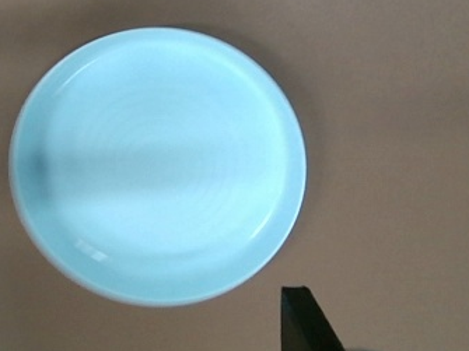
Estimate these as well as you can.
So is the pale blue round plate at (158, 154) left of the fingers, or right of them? Right
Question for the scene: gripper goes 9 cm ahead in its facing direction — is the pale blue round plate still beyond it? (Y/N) Y
